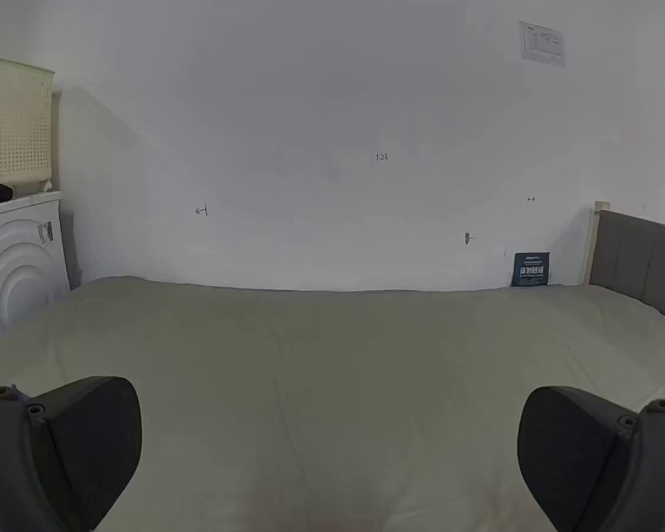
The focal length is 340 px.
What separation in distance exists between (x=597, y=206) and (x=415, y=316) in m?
0.943

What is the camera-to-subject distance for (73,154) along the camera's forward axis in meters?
1.081

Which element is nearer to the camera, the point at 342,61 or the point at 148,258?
the point at 342,61

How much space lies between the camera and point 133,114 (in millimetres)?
1047

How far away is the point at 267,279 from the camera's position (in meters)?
1.228

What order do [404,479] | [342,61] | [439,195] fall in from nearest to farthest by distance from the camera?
[404,479] → [342,61] → [439,195]

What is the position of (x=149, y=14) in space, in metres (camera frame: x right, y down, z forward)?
(-0.716, -0.942, 0.929)

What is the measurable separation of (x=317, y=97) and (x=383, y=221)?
1.603 ft

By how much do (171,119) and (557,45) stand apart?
1.549 m

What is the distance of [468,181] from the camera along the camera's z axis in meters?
1.134

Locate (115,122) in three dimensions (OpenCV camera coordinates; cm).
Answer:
(-84.6, -52.9, 105.4)

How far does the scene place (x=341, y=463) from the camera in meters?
0.461

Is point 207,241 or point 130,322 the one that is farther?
point 207,241

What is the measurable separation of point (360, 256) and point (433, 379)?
614 mm

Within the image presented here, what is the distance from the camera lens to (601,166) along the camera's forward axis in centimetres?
110.6

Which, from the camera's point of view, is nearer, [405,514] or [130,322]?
[405,514]

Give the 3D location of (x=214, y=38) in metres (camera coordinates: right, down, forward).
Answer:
(-0.428, -0.800, 0.976)

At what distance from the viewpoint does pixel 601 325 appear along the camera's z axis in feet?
2.598

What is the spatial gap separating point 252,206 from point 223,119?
1.072ft

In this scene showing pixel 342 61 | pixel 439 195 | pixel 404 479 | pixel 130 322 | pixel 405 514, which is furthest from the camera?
pixel 439 195

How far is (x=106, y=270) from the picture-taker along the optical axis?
1.222m

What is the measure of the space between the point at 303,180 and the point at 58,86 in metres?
1.175

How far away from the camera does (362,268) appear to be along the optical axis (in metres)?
1.218
